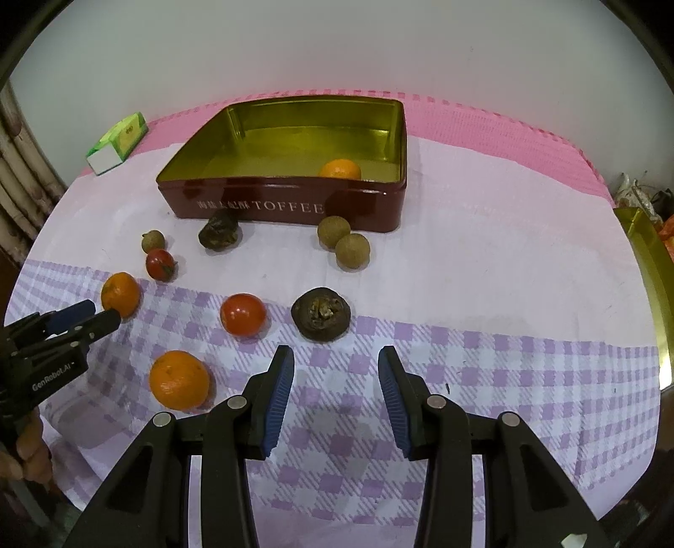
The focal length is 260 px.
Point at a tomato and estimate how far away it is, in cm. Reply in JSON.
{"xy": [243, 314], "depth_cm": 15.3}
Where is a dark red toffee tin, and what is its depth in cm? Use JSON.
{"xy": [291, 207], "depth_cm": 20.0}
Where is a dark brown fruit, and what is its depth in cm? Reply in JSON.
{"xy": [321, 314], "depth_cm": 15.5}
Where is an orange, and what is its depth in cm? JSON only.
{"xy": [179, 380], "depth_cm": 12.8}
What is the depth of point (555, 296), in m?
0.172
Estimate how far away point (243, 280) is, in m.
0.195
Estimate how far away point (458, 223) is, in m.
0.212
